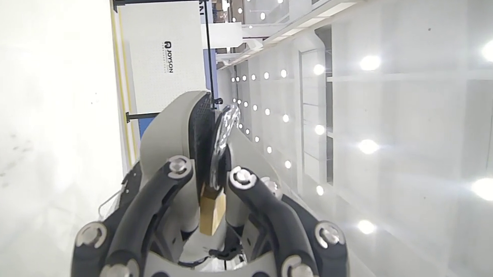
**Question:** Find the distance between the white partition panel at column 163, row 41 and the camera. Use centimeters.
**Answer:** 300.3

